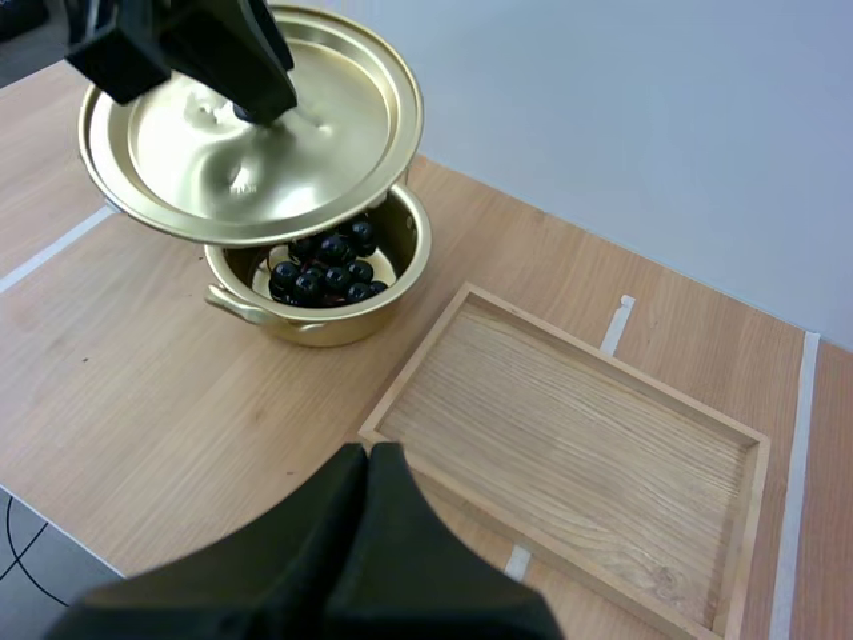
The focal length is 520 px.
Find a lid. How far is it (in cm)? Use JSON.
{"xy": [200, 174], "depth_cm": 25.1}
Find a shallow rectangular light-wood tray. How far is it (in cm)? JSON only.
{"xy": [629, 486], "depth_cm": 36.0}
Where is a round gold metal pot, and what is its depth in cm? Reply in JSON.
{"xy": [401, 223], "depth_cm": 41.8}
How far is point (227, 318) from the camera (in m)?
0.411
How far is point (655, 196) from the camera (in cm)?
45.0
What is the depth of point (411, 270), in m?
0.367
